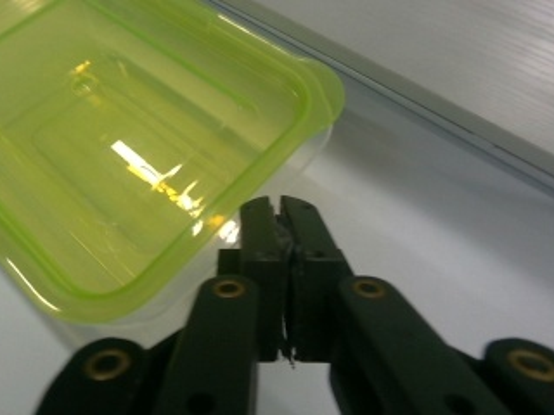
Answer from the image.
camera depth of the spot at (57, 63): 0.20 m
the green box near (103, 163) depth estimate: 0.17 m
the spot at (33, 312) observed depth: 0.14 m
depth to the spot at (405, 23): 0.19 m
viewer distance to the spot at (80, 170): 0.17 m
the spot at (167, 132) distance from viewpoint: 0.18 m
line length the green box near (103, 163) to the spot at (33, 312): 0.07 m
